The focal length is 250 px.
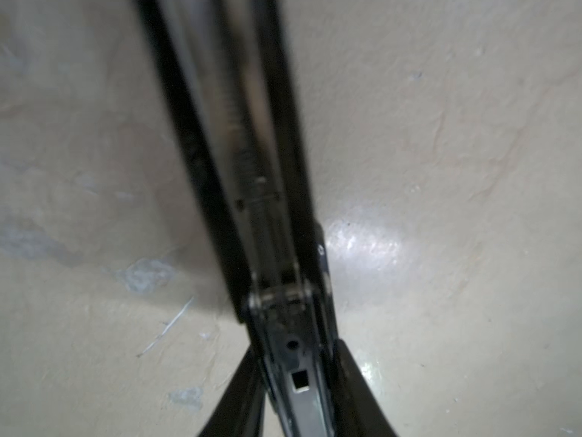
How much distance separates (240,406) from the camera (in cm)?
6.7

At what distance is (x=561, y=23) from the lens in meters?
0.064

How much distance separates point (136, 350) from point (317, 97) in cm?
11.5

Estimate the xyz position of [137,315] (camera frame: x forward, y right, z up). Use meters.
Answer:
(0.099, -0.058, -0.034)

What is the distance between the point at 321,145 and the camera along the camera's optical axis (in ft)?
0.244

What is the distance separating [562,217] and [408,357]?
0.084 metres

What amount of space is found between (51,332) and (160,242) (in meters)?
0.060

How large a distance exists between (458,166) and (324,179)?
4.4cm

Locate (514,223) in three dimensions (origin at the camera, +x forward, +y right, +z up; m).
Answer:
(0.093, 0.084, -0.002)

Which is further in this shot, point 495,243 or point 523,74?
point 495,243

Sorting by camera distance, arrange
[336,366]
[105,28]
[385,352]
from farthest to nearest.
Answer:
[385,352] → [336,366] → [105,28]

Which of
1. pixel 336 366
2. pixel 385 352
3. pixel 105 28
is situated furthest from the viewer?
pixel 385 352

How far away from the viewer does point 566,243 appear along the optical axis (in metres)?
0.099

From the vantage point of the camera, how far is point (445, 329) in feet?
0.384

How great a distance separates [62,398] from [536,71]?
21.2 centimetres

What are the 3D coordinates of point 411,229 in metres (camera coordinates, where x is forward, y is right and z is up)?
(0.090, 0.043, -0.003)

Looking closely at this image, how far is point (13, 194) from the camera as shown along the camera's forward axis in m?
0.075

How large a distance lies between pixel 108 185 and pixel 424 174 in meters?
0.098

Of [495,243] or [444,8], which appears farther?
[495,243]

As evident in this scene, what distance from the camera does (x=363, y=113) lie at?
7.1 centimetres

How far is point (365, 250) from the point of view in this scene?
3.66 inches

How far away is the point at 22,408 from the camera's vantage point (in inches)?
4.70

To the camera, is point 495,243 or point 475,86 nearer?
point 475,86
